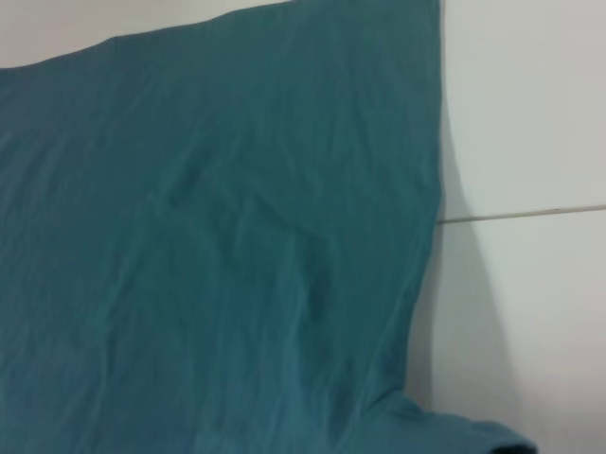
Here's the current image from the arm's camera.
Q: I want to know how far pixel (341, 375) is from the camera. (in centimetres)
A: 36.0 cm from the camera.
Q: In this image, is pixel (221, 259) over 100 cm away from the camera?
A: no
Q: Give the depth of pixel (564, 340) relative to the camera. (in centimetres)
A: Looks like 33.2 cm.
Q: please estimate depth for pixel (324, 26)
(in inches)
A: The camera is 21.8 in from pixel (324, 26).
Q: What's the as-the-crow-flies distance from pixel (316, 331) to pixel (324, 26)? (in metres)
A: Somewhere around 0.314 m.
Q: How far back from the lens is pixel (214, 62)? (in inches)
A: It's roughly 22.7 in from the lens.
